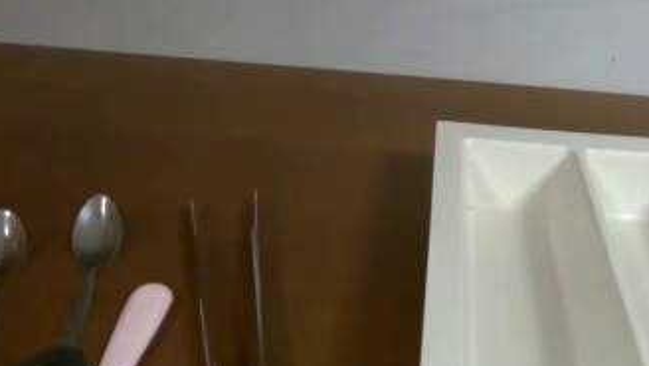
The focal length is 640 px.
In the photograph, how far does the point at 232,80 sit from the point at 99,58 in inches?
5.71

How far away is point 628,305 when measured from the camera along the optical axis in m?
0.277

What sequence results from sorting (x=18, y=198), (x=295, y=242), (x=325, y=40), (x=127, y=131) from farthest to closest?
(x=325, y=40) > (x=127, y=131) > (x=18, y=198) > (x=295, y=242)

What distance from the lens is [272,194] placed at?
44.5cm

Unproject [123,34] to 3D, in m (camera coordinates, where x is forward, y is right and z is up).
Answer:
(0.653, -0.195, 0.147)

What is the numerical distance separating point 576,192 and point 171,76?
1.287 ft

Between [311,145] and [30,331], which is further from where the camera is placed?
[311,145]

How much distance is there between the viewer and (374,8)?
587 millimetres

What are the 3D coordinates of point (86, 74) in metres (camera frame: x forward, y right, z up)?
(0.621, -0.219, 0.102)

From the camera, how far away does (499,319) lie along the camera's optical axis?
342 millimetres

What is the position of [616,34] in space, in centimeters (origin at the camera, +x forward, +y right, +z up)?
(55.2, 26.6, 13.5)

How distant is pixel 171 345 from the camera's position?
334mm

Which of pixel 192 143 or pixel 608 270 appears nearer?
pixel 608 270

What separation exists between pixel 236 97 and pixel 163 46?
129mm

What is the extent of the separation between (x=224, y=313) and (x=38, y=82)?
1.183ft

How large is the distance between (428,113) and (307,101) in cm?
10.6

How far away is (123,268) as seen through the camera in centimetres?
38.5

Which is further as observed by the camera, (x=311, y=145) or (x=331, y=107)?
(x=331, y=107)

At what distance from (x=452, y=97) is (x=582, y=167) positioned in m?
0.201

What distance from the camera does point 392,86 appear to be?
0.591 metres

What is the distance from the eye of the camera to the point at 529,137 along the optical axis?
0.409 m

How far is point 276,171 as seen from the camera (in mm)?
469

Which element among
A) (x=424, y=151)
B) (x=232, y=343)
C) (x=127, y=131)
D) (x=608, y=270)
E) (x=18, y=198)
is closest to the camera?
(x=608, y=270)
